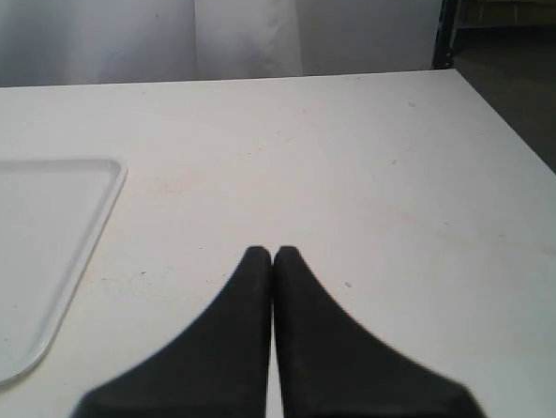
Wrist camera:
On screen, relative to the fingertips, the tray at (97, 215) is higher.
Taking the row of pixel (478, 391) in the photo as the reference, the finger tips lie above it.
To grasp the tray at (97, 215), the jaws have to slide left.
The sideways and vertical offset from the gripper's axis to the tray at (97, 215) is 15.2 cm left and 10.7 cm down.
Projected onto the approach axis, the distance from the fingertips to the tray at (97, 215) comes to 28.7 cm.
